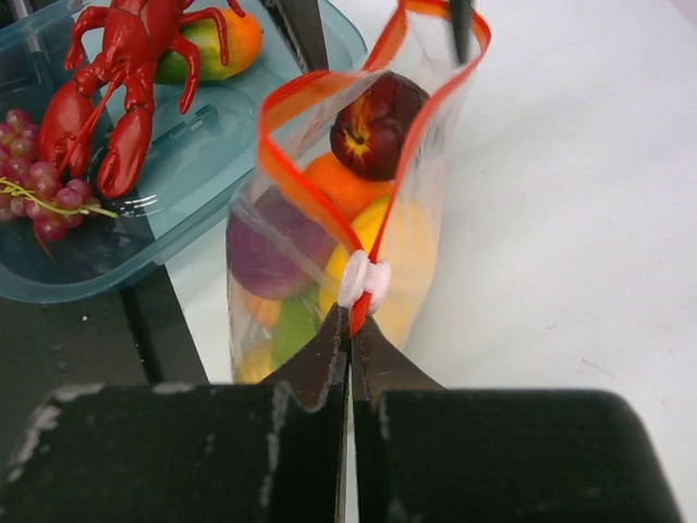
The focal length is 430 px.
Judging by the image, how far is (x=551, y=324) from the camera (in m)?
0.377

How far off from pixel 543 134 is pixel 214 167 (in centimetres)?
34.3

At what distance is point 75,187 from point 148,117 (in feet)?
0.283

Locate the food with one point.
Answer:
(365, 124)

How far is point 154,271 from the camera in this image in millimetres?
376

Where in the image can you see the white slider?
[362,279]

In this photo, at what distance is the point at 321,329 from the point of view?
119 mm

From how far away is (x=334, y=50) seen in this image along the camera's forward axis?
0.379 metres

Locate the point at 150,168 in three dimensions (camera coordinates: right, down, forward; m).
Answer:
(-0.193, -0.092, 0.403)

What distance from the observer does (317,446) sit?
49 mm

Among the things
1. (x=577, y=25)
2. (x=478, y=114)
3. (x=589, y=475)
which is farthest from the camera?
(x=577, y=25)

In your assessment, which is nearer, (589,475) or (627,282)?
(589,475)

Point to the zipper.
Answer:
(292, 100)

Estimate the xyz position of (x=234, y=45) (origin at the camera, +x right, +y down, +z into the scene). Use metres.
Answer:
(-0.114, -0.211, 0.405)

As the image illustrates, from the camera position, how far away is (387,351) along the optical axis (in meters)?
0.101

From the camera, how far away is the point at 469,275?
389mm

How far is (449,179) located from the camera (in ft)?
1.388

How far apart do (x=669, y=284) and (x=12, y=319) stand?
0.581 meters

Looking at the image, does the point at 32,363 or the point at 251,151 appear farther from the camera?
the point at 251,151

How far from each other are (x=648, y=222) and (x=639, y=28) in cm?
27.2
